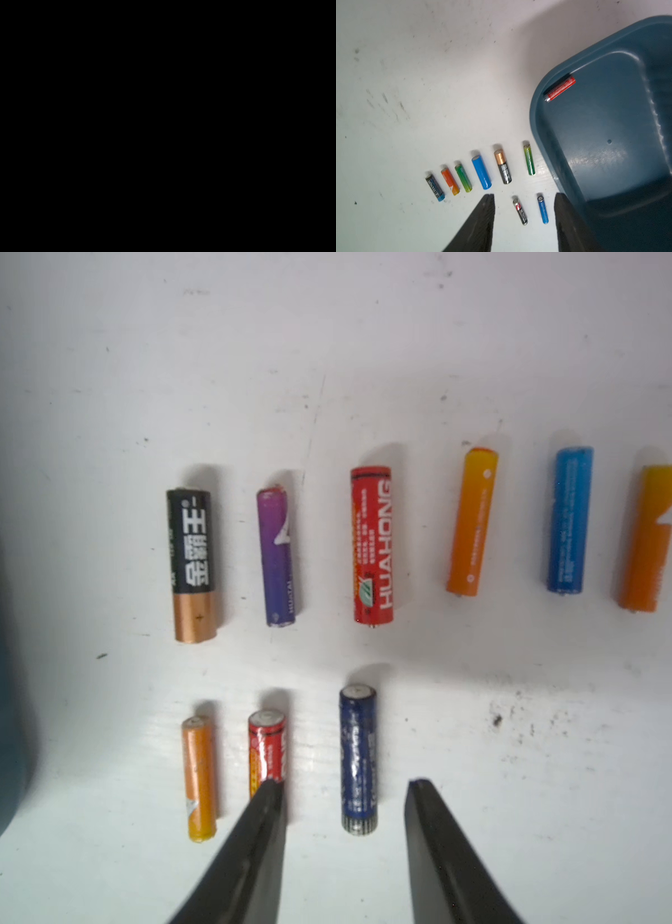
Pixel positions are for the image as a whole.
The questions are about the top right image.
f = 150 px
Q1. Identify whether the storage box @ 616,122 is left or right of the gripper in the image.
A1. I'd say right.

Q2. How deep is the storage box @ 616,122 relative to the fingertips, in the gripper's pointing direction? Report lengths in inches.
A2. I'd say 4.6in.

